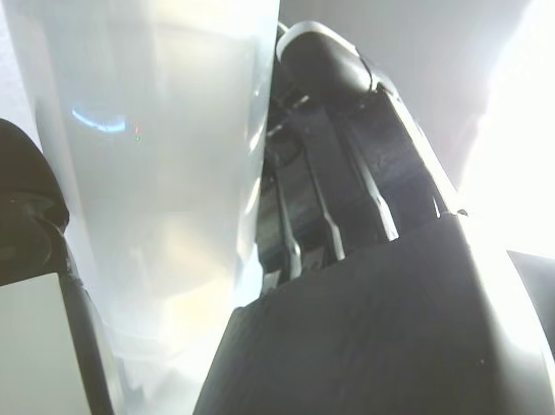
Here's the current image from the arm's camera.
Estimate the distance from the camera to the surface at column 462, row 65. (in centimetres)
44.7

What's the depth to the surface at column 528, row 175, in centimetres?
50.8

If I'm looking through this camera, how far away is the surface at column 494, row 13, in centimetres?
39.6

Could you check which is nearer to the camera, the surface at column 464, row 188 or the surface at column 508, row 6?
surface at column 508, row 6

